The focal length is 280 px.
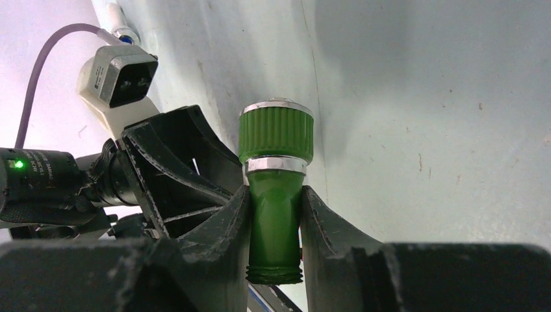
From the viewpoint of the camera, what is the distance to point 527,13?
0.300 feet

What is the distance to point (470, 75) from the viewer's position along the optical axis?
0.11 meters

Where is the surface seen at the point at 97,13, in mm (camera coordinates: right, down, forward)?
(-393, -311, 601)

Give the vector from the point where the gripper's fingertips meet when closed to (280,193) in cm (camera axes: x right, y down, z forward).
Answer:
(0.2, -0.2, -2.9)

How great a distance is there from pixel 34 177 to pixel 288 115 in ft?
0.70

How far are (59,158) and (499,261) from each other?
296 millimetres

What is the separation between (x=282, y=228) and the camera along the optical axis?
0.383 ft

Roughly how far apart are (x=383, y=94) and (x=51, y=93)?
77.5 cm

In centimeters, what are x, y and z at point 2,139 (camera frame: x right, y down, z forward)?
(-61.0, -3.8, 61.4)

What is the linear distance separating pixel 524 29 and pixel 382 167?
3.38 inches

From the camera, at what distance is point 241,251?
95mm

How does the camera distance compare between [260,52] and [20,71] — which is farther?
[20,71]

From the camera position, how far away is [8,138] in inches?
24.38

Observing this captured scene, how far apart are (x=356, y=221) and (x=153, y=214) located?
0.15 metres

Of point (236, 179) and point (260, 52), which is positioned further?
point (236, 179)

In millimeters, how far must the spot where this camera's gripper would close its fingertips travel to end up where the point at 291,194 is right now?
27

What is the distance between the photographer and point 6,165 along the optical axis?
19.9 centimetres

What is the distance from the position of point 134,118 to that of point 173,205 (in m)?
0.08

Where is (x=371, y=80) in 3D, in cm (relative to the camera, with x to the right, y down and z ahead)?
(4.9, -4.0, 14.5)

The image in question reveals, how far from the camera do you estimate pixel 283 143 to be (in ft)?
0.40

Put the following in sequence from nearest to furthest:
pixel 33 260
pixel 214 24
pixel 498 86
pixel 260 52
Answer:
1. pixel 33 260
2. pixel 498 86
3. pixel 260 52
4. pixel 214 24

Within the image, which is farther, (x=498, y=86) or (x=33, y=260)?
(x=498, y=86)

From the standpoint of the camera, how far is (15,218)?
0.21m

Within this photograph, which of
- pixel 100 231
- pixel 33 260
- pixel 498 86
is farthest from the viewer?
pixel 100 231

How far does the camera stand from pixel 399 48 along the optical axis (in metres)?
0.13

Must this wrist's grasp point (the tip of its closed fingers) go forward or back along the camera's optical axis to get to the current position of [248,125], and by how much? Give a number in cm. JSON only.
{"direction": "back", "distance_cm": 1.9}

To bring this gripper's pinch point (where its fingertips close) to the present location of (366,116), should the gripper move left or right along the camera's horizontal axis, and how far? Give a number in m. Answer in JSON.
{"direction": "right", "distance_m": 0.050}
